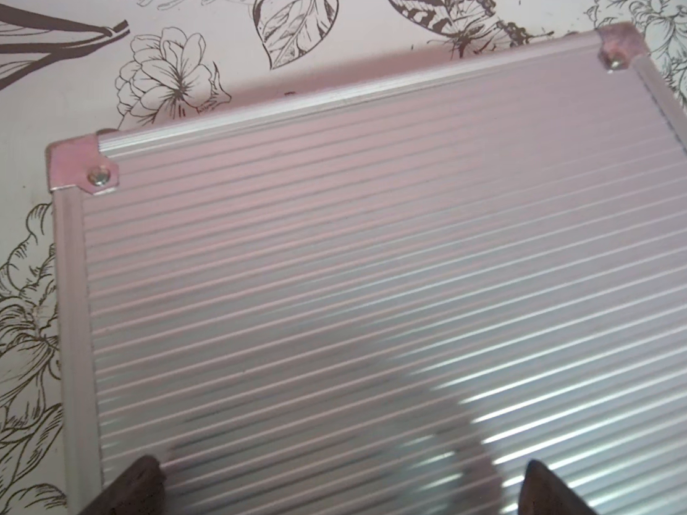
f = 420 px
Gripper-to-case located at 402,284 alignment offset, please. I need it in cm. Round it.

right 2 cm / up 2 cm

Robot, how far forward along the gripper's axis is the case located at 402,284 from your fingertips in cm? Round it.

around 4 cm

